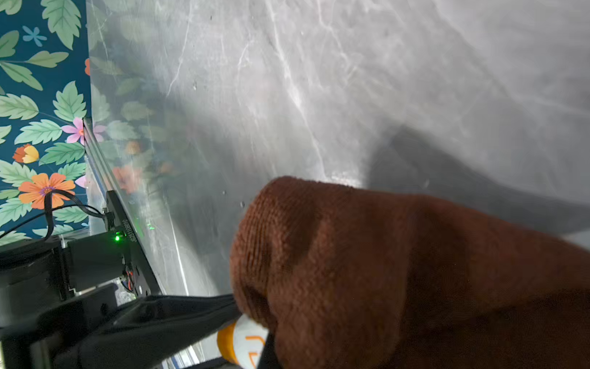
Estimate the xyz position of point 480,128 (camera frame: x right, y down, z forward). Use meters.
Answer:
(0.054, -0.015, 0.072)

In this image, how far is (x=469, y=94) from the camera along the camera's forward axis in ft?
0.238

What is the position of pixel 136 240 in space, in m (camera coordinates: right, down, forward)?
(-0.220, 0.071, 0.334)

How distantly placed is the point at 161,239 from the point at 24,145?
473mm

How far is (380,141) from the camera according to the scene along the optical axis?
92 millimetres

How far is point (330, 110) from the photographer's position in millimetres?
103

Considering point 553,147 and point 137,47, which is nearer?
point 553,147

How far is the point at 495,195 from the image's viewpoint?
73 millimetres

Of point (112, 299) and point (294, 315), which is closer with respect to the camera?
point (294, 315)

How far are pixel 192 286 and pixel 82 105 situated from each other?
0.506 meters

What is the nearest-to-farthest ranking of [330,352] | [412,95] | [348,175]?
[330,352], [412,95], [348,175]

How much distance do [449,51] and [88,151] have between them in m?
0.626

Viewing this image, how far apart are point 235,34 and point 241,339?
0.522ft

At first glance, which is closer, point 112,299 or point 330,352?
point 330,352

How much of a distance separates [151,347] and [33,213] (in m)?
0.686

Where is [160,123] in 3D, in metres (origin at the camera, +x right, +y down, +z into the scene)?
(-0.127, -0.054, 0.225)

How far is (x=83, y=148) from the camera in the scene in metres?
0.540

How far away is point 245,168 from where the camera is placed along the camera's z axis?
148mm

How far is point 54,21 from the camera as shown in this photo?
16.22 inches

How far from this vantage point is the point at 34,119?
462mm

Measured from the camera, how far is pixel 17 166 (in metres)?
0.484

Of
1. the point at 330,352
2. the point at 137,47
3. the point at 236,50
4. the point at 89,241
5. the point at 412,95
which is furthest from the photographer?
the point at 89,241

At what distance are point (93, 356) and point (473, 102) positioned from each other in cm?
17.5
